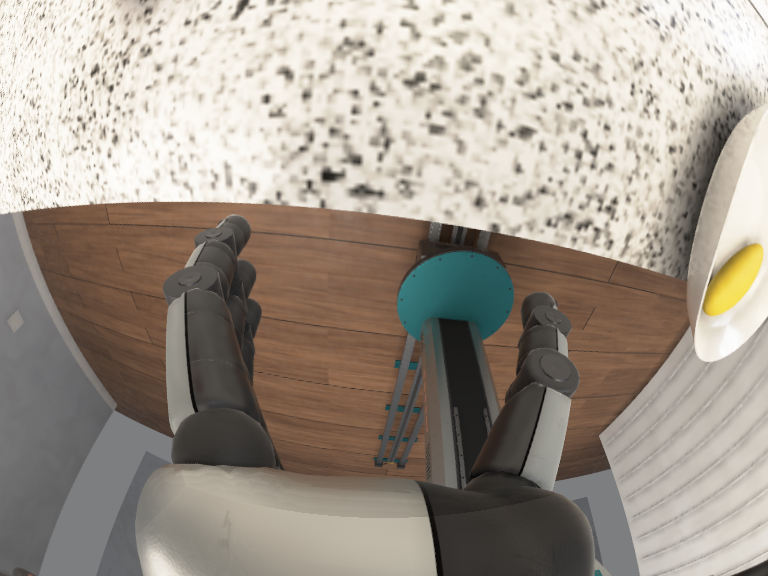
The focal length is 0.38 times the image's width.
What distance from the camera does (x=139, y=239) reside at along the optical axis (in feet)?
3.979

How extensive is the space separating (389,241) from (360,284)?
246 millimetres

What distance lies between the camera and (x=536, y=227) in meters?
0.161

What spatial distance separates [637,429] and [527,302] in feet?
9.063

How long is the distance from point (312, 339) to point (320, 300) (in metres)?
0.269

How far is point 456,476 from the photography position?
0.562 metres

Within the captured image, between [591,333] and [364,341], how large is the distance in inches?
51.67

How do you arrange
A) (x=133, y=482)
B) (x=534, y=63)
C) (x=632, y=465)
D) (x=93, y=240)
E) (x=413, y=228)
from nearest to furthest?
(x=534, y=63)
(x=413, y=228)
(x=93, y=240)
(x=632, y=465)
(x=133, y=482)

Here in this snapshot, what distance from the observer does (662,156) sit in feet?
0.395

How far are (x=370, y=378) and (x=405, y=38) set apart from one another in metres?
1.673

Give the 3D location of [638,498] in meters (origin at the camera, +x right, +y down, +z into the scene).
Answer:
(2.050, 1.695, 1.262)

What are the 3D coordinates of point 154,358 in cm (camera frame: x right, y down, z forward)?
(-182.4, 56.0, 178.1)

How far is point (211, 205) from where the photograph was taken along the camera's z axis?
3.648 ft

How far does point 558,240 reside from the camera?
16.4cm

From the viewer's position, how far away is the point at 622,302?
4.161 feet

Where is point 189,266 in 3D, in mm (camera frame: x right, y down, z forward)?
(-60, -7, 77)

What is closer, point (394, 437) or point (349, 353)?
point (349, 353)

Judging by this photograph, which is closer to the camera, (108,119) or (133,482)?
(108,119)

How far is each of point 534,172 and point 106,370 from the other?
3.787 m

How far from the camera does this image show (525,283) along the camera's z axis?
124.6 cm

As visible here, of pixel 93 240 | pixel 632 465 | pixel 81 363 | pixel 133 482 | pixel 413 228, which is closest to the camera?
pixel 413 228

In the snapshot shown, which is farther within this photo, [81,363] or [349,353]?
[81,363]

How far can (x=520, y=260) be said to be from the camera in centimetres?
118.5
